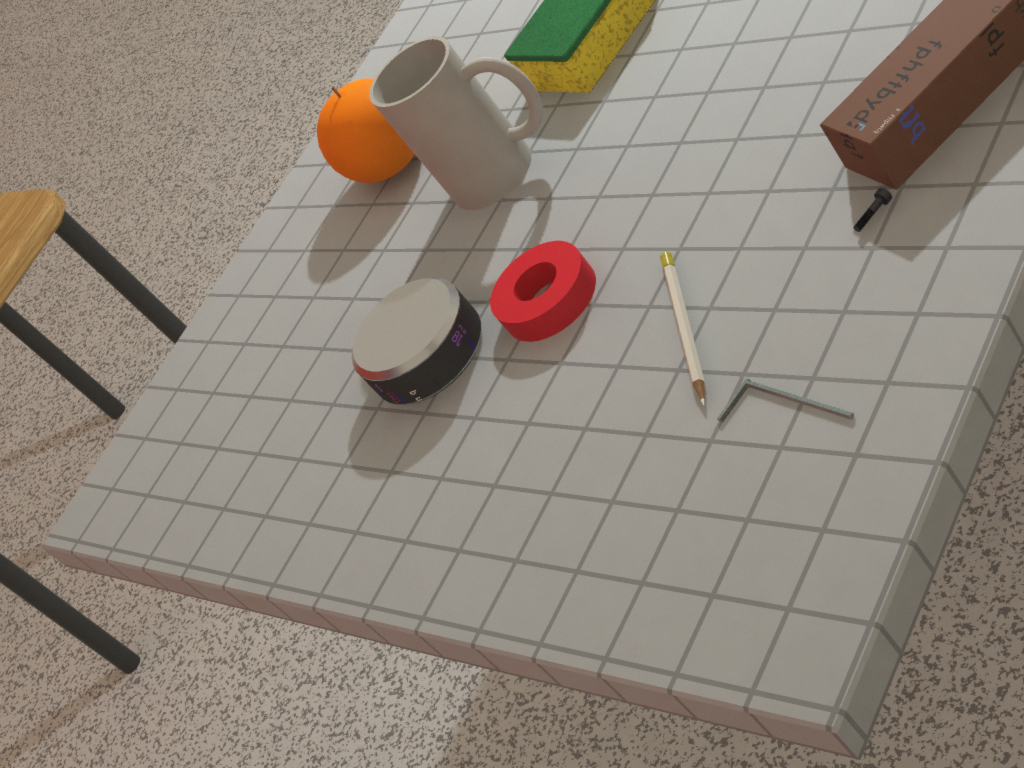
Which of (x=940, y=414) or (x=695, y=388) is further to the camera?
(x=695, y=388)

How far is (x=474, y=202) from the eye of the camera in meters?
1.159

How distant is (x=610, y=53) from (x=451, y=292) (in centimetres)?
24.6

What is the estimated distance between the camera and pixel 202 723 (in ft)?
6.399

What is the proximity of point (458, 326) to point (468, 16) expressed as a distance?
16.11 inches

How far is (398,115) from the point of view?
43.58 inches

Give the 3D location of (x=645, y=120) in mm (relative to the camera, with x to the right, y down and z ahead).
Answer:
(91, -180, 1117)

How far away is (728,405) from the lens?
897mm

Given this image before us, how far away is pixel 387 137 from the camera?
121.1cm

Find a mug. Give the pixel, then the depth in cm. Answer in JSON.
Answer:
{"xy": [457, 120], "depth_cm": 111.2}

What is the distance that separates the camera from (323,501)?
105.2cm

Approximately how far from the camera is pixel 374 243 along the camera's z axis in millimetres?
1213

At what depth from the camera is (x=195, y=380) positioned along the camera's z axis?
4.045ft

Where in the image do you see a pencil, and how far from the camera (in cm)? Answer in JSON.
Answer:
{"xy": [683, 325], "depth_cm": 95.3}

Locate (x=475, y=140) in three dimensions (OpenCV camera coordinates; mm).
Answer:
(-25, -167, 1125)

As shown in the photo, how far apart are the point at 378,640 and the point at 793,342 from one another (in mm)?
303

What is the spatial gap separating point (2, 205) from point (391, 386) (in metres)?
1.165
